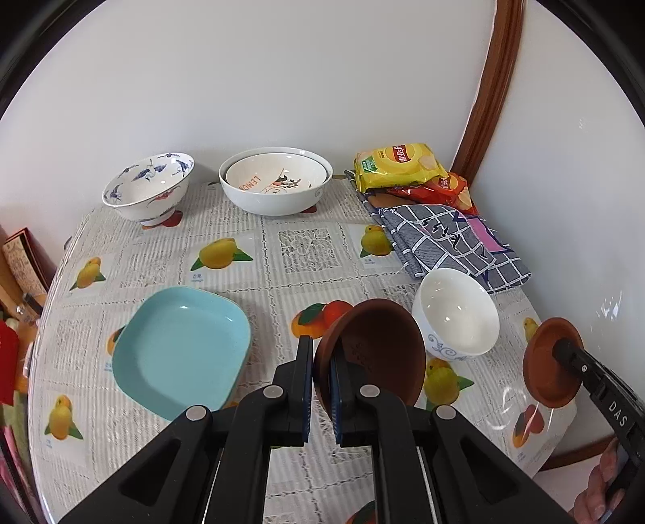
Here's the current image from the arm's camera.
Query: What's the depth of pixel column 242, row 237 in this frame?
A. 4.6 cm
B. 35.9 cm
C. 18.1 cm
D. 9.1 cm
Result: B. 35.9 cm
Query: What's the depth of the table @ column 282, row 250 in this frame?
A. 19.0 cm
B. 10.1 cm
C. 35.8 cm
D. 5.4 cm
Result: C. 35.8 cm
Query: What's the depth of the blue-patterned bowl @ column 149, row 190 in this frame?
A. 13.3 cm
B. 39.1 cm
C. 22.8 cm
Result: B. 39.1 cm
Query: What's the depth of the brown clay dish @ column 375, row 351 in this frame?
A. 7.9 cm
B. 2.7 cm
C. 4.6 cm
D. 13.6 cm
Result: D. 13.6 cm
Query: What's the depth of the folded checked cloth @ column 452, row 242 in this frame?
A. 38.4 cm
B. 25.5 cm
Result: A. 38.4 cm
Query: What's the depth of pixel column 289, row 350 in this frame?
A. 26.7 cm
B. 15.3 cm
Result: A. 26.7 cm
